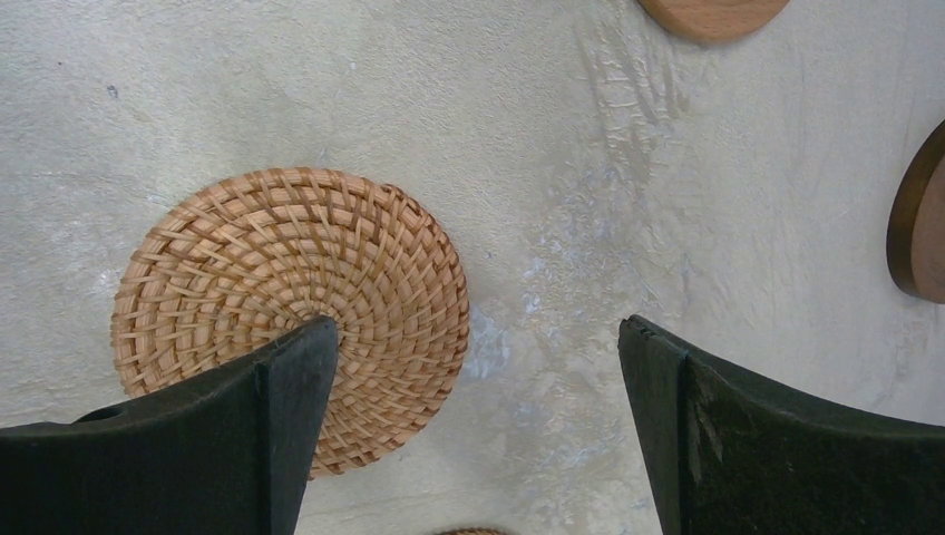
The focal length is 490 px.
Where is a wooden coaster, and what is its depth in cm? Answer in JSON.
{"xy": [700, 22], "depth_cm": 17.0}
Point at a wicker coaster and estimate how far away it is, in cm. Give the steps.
Pixel: (293, 244)
Opposite edges: (146, 238), (455, 377)
Apparent size = sqrt((455 - 146)^2 + (377 - 238)^2) = 339 px
True size: about 10.4 cm
Depth = focal length * true size / apparent size = 490 * 10.4 / 339 = 15.0 cm
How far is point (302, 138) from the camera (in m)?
0.140
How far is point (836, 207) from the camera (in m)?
0.230
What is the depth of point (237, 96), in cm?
13.2
